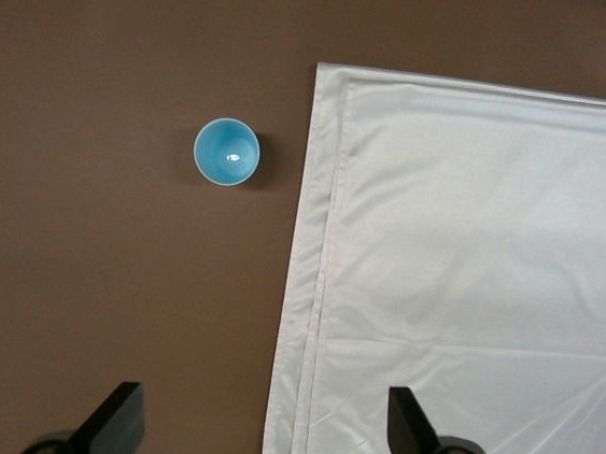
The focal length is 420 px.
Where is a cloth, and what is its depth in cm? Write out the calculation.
Location: (460, 272)
Edge pixels: (448, 79), (448, 434)
Apparent size = 434 - 79 = 355 px
Physical size ≈ 50.4 cm
Depth = focal length * physical size / apparent size = 420 * 50.4 / 355 = 59.6 cm
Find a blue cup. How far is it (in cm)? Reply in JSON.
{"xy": [226, 145], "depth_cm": 56.1}
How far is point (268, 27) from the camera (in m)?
0.542
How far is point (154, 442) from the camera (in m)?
0.619
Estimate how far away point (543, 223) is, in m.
0.573
